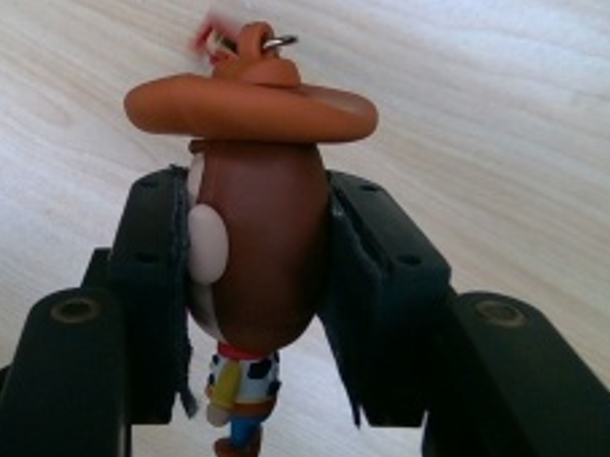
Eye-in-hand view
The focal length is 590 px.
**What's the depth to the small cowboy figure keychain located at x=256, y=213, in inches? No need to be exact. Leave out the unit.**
3

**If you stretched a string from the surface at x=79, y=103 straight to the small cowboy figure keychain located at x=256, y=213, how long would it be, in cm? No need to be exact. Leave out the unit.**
18

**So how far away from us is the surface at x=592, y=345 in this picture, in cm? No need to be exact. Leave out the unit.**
28

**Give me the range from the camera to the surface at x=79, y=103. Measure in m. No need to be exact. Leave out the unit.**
0.24

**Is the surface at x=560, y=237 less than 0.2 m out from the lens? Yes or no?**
no

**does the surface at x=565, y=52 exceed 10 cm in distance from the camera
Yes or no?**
yes

